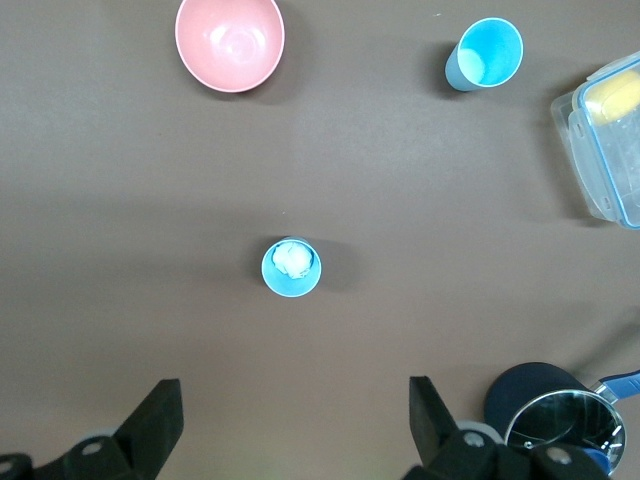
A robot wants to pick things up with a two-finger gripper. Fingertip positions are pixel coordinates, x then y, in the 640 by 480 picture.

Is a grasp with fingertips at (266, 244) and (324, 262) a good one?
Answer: Yes

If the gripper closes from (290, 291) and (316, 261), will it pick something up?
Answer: No

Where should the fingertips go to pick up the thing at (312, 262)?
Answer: [[258, 274], [322, 279]]

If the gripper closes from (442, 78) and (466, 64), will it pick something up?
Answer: Yes

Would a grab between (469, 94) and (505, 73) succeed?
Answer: No

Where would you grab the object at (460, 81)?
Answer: [[438, 88], [473, 64]]

